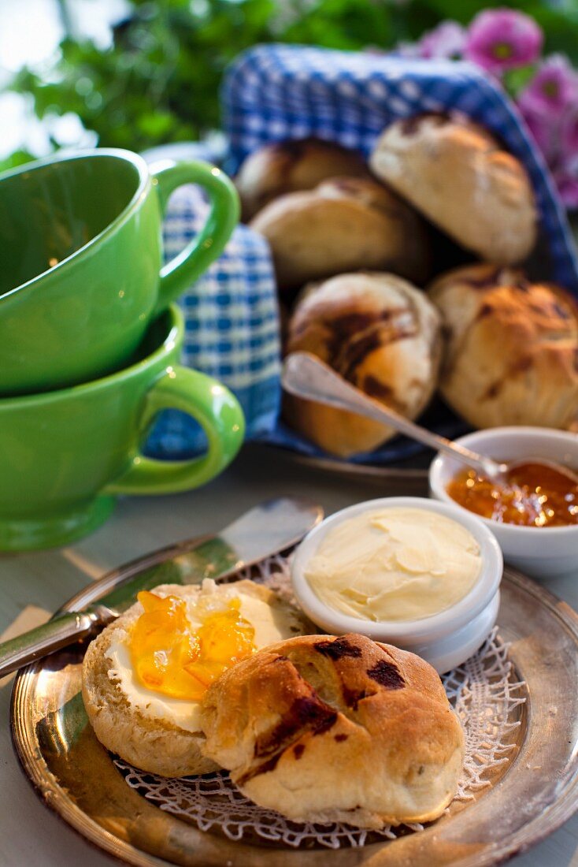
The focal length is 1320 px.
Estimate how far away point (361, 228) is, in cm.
69.2
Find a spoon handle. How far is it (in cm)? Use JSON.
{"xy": [359, 402], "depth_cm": 61.7}
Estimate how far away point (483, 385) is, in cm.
65.3
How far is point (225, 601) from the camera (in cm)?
49.9
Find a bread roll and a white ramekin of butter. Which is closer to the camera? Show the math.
Bread roll: pixel (336, 733), depth ≈ 42.4 cm
White ramekin of butter: pixel (402, 577), depth ≈ 50.1 cm
Compare the depths: 42.4 < 50.1
Answer: bread roll
